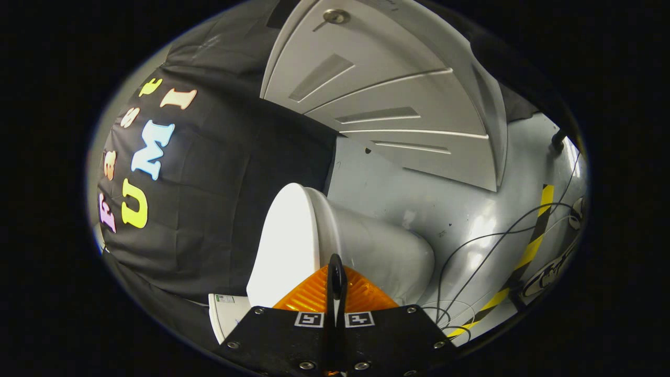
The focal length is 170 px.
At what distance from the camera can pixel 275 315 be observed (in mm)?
60

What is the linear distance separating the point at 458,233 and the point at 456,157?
0.261 meters

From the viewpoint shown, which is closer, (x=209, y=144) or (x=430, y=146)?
(x=430, y=146)

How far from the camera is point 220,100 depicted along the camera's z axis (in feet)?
2.245

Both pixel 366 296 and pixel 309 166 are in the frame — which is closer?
pixel 366 296

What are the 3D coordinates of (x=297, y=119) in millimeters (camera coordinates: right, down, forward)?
(-277, -568, 997)

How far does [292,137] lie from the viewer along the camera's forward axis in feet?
3.238

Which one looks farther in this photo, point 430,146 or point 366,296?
point 430,146

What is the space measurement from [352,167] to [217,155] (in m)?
0.745

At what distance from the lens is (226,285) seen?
74.5 centimetres

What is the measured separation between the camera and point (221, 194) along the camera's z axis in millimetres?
768

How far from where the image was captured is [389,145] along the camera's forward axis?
0.391m

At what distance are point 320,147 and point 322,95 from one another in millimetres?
889

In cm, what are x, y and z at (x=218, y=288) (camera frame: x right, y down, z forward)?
(-75.9, 66.9, 70.4)

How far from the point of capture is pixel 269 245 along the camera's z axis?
349 mm

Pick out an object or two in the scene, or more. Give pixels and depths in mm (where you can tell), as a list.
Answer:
- white toilet lid (286, 246)
- grey-white toilet bowl (384, 257)
- white box (226, 311)
- round metal knob (336, 17)
- grey floor (377, 183): 686 mm
- white panelled door (397, 104): 190 mm

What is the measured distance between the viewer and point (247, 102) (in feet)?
2.596

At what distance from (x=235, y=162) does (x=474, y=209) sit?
3.509ft
